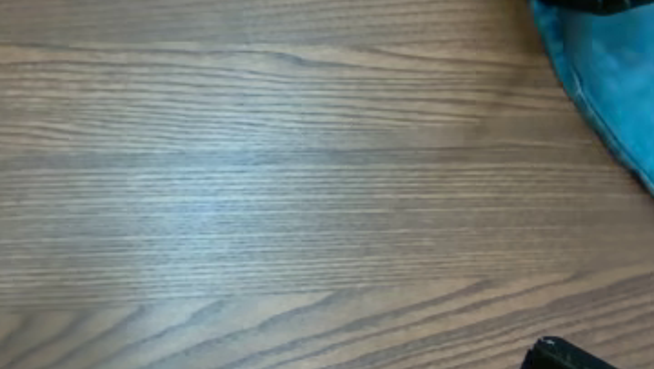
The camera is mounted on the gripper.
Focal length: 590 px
**What depth would a depth sensor at the camera report for the spot at x=15, y=126? Reply in plain English.**
From the lens, the spot at x=15, y=126 is about 32.7 cm away.

**how much further back is the spot at x=509, y=166 compared to the spot at x=39, y=197
Reply in plain English.**
The distance from the camera to the spot at x=509, y=166 exceeds that to the spot at x=39, y=197 by 11.0 cm.

**Can you measure the spot at x=509, y=166 to the spot at x=39, y=197? Reply in plain English.**
Going straight from the spot at x=509, y=166 to the spot at x=39, y=197 covers 31.4 cm.

**Please determine how far apart the spot at x=342, y=186 and the spot at x=168, y=168 are. Reply in plain English.**
Straight-line distance, the spot at x=342, y=186 to the spot at x=168, y=168: 11.3 cm.

**Which of these two is further from the camera: the spot at x=409, y=120, the spot at x=168, y=168? Reply in plain English.**
For the spot at x=409, y=120 versus the spot at x=168, y=168, the deeper object is the spot at x=409, y=120.

**In this image, which is closer: the spot at x=51, y=344 or the spot at x=342, y=186? Reply in plain English.**
Comparing how far the spot at x=51, y=344 and the spot at x=342, y=186 are from the camera, the nearer is the spot at x=51, y=344.

**Determine the distance from the spot at x=409, y=120 to the spot at x=51, y=344. Reply in plain English.**
Measured in 3D, the distance from the spot at x=409, y=120 to the spot at x=51, y=344 is 26.7 cm.

